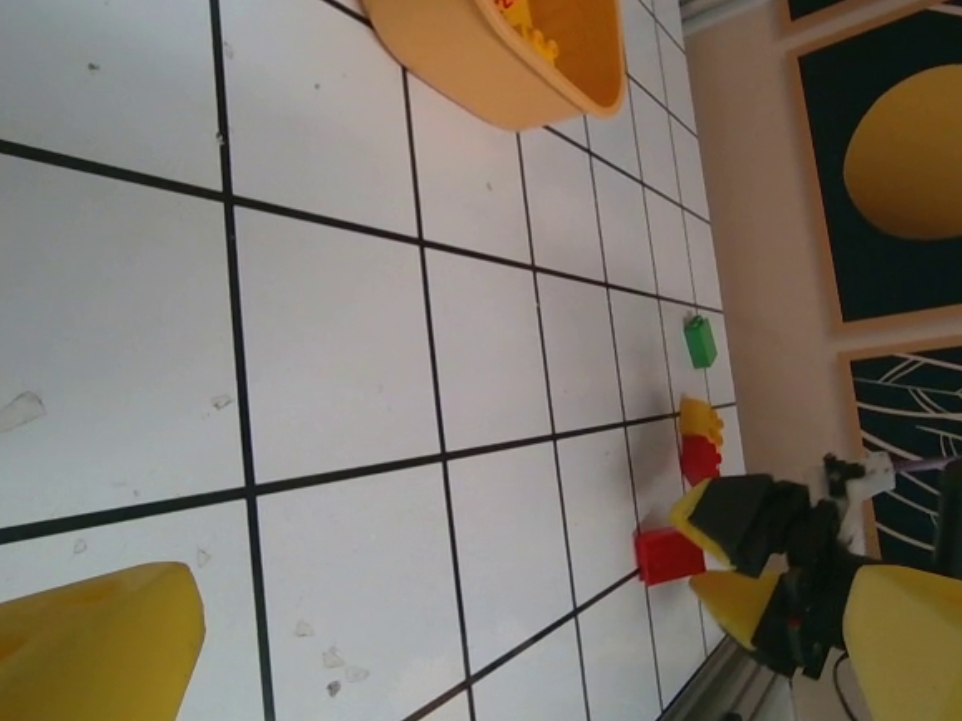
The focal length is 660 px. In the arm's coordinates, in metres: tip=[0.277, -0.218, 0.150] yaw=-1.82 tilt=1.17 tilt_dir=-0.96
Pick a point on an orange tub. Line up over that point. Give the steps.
Orange tub: at (434, 14)
Spot straight below the gripper: (61, 583)
Gap right in the picture ~ 0.081 m
Gap up in the picture ~ 0.227 m
Picture right, in the arm's axes = (cos(yaw), sin(yaw)) = (cos(-1.82), sin(-1.82)) = (-0.247, -0.969)
Picture up, in the arm's axes = (-sin(yaw), cos(yaw)) = (0.969, -0.247)
Move = gap right * picture right + gap up * picture up = 0.081 * (-0.247, -0.969) + 0.227 * (0.969, -0.247) = (0.200, -0.135) m
New position = tip + move = (0.277, -0.218) + (0.200, -0.135) = (0.477, -0.353) m
Distance to move = sqrt(0.200**2 + (-0.135)**2) = 0.241 m
Lined up to begin with (within 0.02 m)? 0.241 >= 0.02, so no
